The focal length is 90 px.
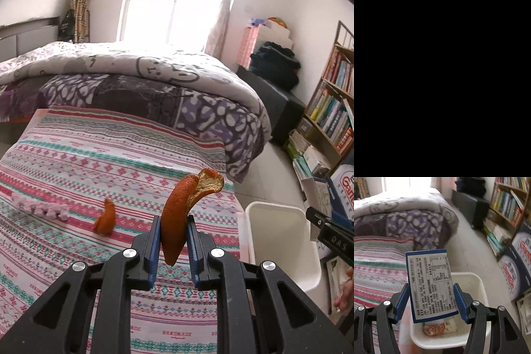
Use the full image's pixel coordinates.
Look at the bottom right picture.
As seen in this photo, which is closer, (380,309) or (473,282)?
(380,309)

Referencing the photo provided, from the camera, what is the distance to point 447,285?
0.387ft

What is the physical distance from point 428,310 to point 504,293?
0.695 m

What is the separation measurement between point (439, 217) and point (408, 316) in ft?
1.428

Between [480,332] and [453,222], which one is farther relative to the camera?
[453,222]

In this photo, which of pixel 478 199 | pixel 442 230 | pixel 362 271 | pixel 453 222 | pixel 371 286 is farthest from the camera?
pixel 478 199

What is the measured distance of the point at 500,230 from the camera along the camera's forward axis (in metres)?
0.674

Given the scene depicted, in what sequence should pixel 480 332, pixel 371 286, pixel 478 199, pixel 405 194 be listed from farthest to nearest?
1. pixel 478 199
2. pixel 405 194
3. pixel 371 286
4. pixel 480 332

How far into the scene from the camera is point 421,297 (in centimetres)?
10.5

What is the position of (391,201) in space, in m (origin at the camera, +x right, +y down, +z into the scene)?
(-0.286, -0.378, 0.380)

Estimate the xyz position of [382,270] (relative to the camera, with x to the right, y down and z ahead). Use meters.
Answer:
(-0.202, 0.017, 0.267)

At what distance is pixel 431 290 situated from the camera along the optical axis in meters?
0.111

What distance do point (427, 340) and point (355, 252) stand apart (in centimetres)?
48.7

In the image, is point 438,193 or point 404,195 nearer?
point 404,195

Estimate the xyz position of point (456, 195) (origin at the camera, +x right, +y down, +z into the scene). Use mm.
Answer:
(322, -1349, 1410)

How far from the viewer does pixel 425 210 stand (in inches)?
15.71

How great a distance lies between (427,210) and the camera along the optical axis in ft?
1.325

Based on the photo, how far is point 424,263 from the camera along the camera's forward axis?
0.381 feet

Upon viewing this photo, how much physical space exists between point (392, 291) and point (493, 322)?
0.256 meters

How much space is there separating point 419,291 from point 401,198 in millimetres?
560

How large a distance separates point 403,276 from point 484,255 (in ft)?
2.407

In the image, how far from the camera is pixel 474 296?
316mm

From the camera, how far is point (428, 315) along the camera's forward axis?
0.332ft
